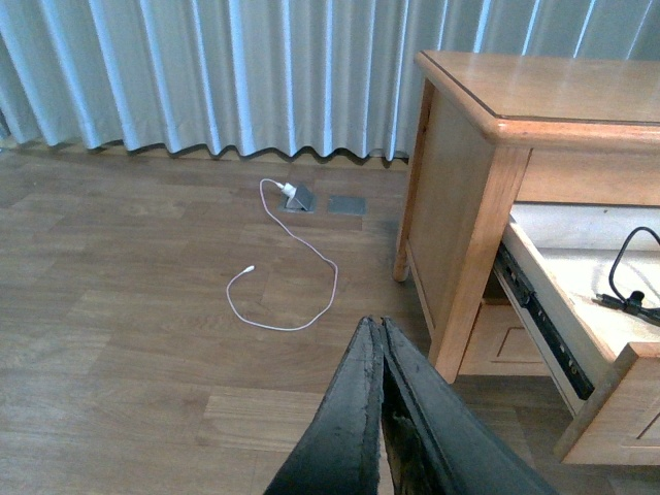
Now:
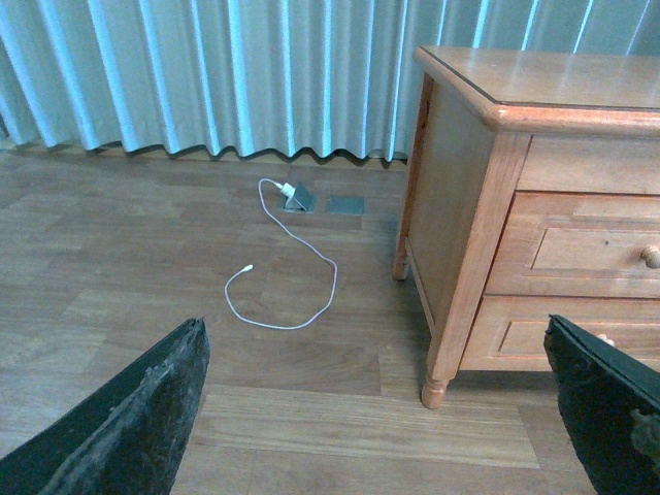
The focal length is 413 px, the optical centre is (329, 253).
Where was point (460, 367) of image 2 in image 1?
[459, 372]
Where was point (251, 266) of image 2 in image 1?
[252, 267]
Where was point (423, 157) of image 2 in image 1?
[424, 161]
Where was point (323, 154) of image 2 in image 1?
[324, 153]
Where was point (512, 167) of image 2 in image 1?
[511, 179]
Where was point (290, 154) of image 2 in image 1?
[291, 153]
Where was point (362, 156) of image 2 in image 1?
[363, 155]
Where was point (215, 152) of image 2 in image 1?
[215, 151]
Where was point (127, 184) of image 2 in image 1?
[128, 183]
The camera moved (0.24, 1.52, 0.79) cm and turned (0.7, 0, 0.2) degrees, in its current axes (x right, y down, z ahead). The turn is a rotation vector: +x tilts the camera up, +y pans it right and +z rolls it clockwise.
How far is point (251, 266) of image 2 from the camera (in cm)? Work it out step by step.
Match in image 1: (252, 267)
Lens distortion: small
With the camera's turn undone = (252, 267) rotated by (-0.7, 0, -0.2) degrees = (252, 272)
Parallax in y = 272 - 266 = 6 px, too small to triangulate
Depth by eye ≈ 102.7 cm
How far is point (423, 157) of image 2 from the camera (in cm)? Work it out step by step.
Match in image 1: (424, 161)
Lens distortion: small
With the camera's turn undone = (424, 161) rotated by (-0.7, 0, -0.2) degrees = (423, 166)
Parallax in y = 166 - 157 = 9 px, too small to triangulate
Depth by eye ≈ 76.0 cm
